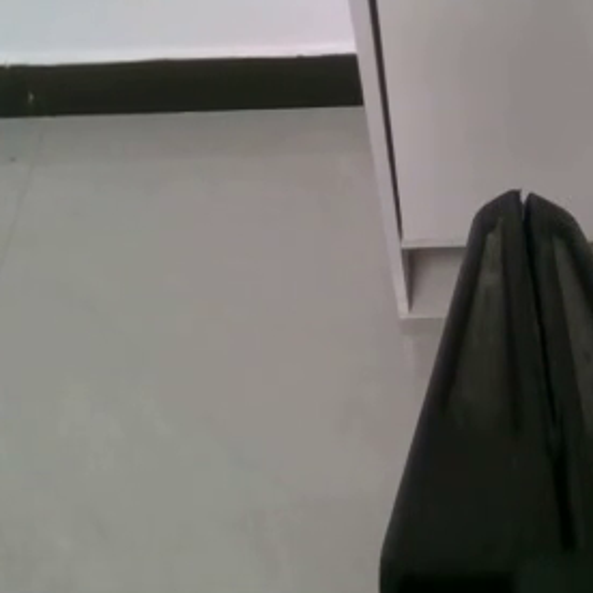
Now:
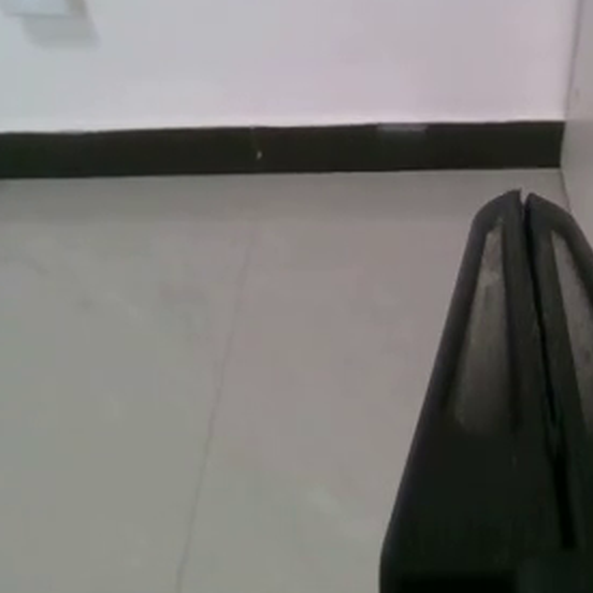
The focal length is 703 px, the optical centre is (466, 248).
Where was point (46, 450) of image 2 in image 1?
out of view
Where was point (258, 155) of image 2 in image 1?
[27, 97]
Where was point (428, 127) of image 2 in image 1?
[226, 63]
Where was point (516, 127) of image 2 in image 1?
[332, 64]
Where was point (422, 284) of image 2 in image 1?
[205, 261]
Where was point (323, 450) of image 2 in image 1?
[58, 470]
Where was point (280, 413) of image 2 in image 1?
[16, 424]
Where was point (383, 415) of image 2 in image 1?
[133, 427]
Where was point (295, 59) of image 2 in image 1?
out of view
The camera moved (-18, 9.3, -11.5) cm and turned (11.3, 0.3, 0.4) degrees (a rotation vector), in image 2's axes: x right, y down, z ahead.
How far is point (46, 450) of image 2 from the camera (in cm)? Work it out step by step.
In image 1: out of view, so can't triangulate
Depth by eye ≈ 57.3 cm
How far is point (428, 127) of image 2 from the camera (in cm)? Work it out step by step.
In image 1: (226, 63)
Lens distortion: small
Corrected for the turn = (226, 63) rotated by (-11.3, -0.3, -0.4) degrees = (229, 207)
Shift in x = 229 − 428 = -199 px
Pixels from centre = 229 − 466 = -237 px
Depth = (focal length × move right − pixels from centre × move ahead) / shift = (703 × (-18) − (-237) × (-11.5)) / (-199) = (-12654 − 2725.5) / (-199) = -15379.5 / (-199) = 77.3 cm
